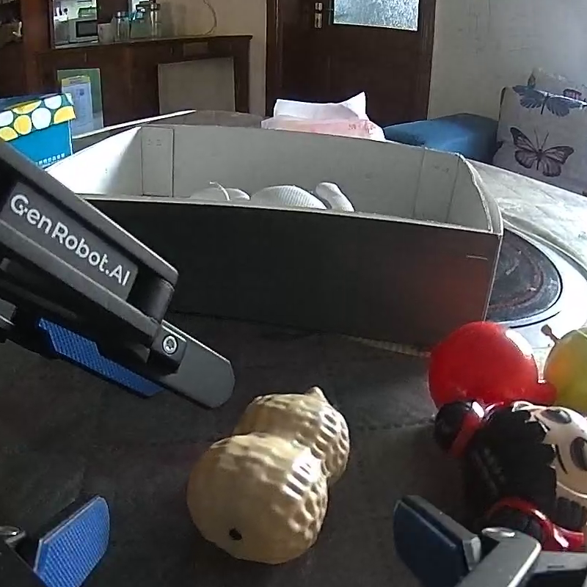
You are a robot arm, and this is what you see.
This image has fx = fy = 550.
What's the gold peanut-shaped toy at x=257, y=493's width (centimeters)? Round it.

4

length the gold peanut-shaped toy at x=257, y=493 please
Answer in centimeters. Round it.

6

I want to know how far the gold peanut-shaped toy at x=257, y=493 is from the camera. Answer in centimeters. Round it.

16

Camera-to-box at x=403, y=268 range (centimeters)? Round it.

26

